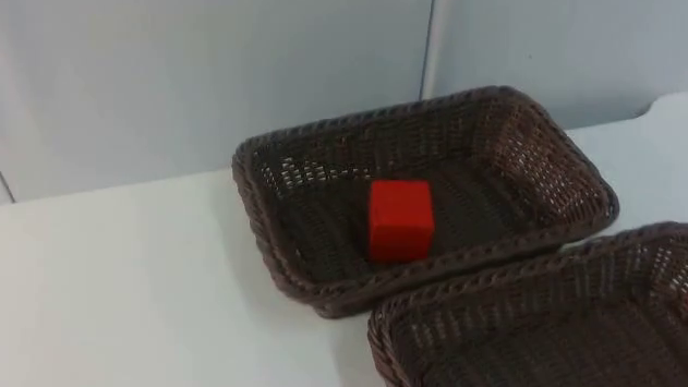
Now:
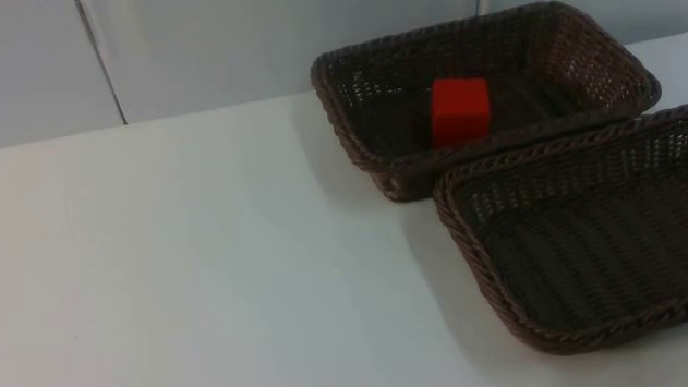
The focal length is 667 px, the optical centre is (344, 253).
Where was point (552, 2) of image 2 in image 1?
[503, 88]
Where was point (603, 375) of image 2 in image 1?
out of view
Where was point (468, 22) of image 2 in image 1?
[411, 107]
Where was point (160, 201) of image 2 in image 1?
[50, 308]
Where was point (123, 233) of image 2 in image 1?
[1, 352]
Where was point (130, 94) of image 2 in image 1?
[19, 171]
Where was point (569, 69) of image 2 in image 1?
[518, 163]
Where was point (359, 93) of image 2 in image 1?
[288, 181]
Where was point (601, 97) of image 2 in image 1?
[552, 201]
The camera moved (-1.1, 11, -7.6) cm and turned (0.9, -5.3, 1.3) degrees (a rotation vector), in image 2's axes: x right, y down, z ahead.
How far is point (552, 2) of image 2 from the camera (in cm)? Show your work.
Same point in image 1: (503, 88)
Lens distortion: small
With the camera's turn undone = (503, 88) rotated by (-0.9, 5.3, -1.3) degrees = (565, 90)
Parallax in y = 90 - 2 = 88 px
Pixels from centre = 90 - 253 = -163 px
Depth = (focal length * move down - pixels from centre * move ahead) / parallax = (667 * 11 - (-163) * (-7.6)) / 88 = (7337 - 1238.8) / 88 = 6098.2 / 88 = 69.3 cm
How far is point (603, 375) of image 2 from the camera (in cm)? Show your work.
Same point in image 1: out of view, so can't triangulate
Depth by eye: about 49.3 cm
